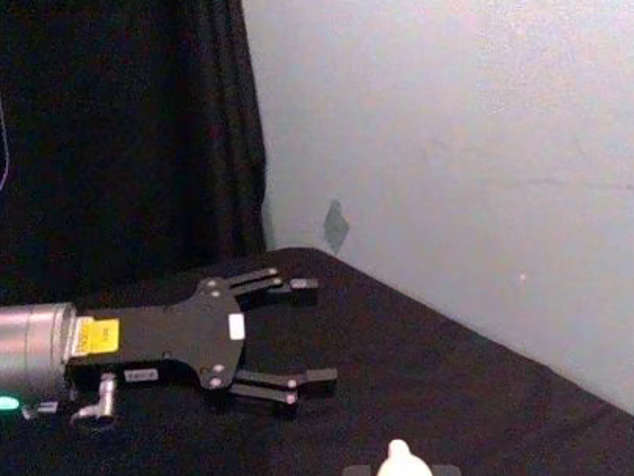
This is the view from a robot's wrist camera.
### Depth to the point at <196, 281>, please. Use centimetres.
83.6 centimetres

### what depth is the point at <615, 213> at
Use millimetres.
455 millimetres

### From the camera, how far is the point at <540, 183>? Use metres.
0.514 metres

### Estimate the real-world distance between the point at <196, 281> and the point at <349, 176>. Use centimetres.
24.8 centimetres

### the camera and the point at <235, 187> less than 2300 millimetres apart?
yes

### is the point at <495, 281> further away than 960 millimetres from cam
no

